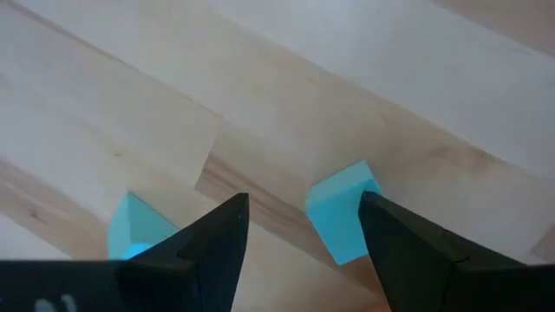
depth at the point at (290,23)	4.8 in.
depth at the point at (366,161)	5.1 in.
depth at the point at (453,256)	2.4 in.
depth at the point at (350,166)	5.1 in.
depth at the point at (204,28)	5.2 in.
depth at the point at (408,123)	4.8 in.
